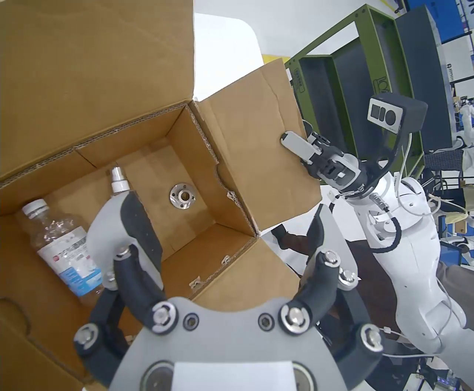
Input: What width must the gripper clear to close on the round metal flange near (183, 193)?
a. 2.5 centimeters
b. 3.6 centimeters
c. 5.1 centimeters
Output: c
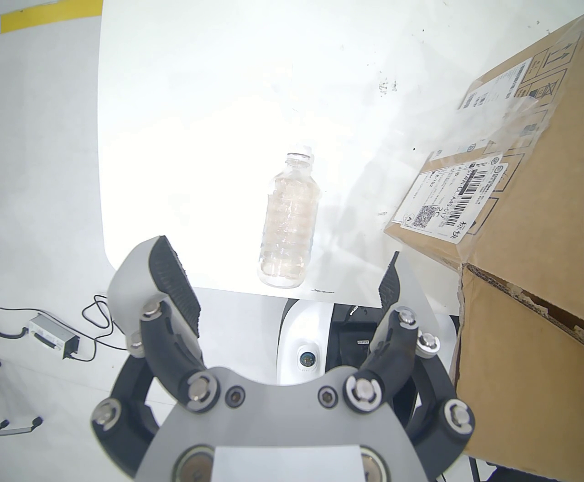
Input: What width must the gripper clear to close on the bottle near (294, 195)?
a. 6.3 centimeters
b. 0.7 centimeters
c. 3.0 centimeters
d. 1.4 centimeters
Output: a
